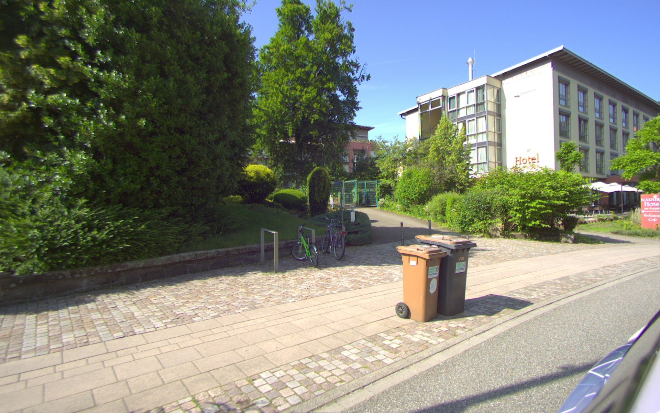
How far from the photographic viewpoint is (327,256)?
30.6ft

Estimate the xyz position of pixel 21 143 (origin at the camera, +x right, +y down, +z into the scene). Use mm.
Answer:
(-5935, -1117, 6654)

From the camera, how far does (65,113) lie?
6.26 m

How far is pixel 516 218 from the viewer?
15020 mm

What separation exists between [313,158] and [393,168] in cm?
1347

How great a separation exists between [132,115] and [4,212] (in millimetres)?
2835

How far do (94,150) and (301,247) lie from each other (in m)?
5.07

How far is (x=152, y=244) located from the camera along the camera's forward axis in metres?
6.78

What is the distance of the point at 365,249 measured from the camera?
11.1m

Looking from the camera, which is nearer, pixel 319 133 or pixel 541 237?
pixel 541 237

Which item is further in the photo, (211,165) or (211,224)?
(211,224)

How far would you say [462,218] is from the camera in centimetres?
1577

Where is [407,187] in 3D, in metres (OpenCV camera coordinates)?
(5.49, -0.98, 22.86)

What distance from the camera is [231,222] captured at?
9928mm

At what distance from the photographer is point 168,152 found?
7.29 metres

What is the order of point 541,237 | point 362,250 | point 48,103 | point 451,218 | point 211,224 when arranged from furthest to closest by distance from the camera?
1. point 451,218
2. point 541,237
3. point 362,250
4. point 211,224
5. point 48,103

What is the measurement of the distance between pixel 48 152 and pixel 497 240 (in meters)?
14.3

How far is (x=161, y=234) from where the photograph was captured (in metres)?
7.14

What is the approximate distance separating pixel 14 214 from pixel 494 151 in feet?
123

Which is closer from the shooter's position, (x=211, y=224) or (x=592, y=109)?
(x=211, y=224)

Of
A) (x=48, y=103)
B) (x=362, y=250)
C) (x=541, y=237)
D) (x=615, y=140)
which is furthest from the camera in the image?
(x=615, y=140)

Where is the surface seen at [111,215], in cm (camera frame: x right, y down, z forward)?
(-402, 23, 642)

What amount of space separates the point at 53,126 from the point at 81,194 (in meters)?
1.32
